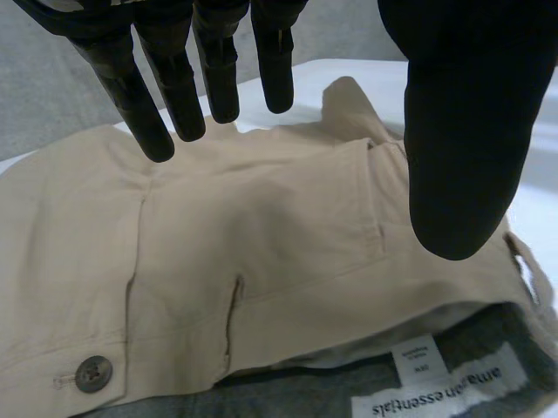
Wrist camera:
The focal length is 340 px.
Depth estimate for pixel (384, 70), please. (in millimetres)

About 761 mm from the camera.

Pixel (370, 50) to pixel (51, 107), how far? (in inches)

Close to 36.7 in.

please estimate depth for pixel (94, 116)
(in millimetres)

Maybe 710 mm.

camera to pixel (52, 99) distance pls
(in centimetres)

Maybe 65.7 cm.

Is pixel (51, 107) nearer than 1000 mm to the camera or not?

Yes.

